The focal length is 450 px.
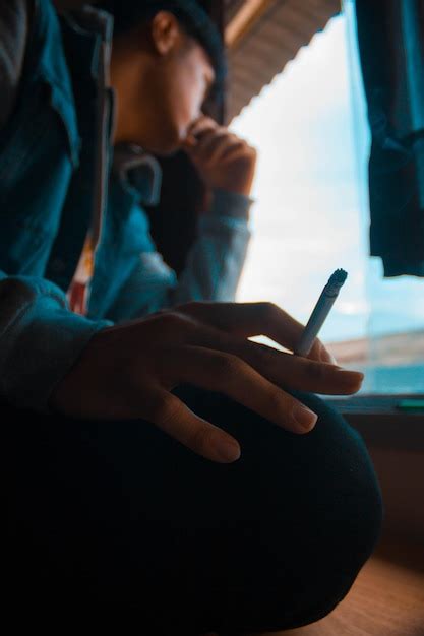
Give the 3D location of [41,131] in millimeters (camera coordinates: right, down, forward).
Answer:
(-307, -336, 809)

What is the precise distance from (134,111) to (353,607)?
117 centimetres

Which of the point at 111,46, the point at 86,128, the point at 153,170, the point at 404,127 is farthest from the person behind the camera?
the point at 153,170

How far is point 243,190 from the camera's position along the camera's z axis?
132 cm

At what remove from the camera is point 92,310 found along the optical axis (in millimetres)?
1322

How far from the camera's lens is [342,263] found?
96 centimetres

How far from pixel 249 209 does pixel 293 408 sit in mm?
1092

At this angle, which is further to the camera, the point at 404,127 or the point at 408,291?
the point at 408,291

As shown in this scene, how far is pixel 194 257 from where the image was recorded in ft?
4.25

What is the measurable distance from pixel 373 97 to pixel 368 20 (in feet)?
0.49

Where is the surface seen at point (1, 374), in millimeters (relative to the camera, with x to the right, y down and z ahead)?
(-156, 42, 333)

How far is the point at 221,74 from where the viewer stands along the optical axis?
1.27 metres

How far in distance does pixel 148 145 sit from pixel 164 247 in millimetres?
474

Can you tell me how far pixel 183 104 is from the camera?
3.81 ft

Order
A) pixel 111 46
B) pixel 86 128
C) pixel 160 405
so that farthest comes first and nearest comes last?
pixel 111 46 > pixel 86 128 > pixel 160 405

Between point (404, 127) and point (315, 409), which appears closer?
point (315, 409)

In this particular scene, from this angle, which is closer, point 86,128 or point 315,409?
point 315,409

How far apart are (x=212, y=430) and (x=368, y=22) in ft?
2.49

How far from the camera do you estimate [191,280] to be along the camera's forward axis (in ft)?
4.25

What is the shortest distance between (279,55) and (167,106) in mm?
752

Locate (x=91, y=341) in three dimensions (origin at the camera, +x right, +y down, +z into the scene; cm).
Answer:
(-9, 2, 35)

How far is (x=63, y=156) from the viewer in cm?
86

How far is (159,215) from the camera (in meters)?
1.73
